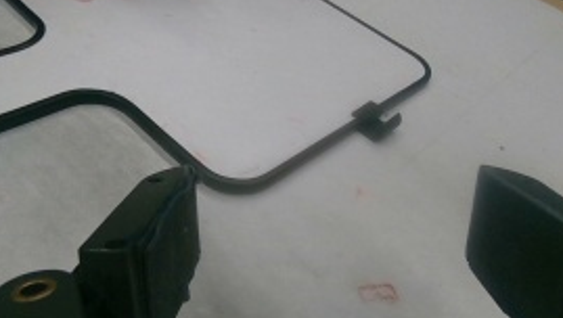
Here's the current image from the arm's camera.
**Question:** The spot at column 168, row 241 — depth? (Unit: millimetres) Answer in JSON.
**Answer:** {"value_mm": 81}

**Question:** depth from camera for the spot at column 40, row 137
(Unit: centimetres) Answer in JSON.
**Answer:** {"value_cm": 17.4}

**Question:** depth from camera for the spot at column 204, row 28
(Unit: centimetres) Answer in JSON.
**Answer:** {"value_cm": 24.3}

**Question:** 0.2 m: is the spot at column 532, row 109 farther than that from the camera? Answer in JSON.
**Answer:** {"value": true}

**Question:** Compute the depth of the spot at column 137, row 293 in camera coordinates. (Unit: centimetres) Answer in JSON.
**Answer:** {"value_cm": 6.9}

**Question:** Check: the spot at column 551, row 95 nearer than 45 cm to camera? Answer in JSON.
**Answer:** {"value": true}

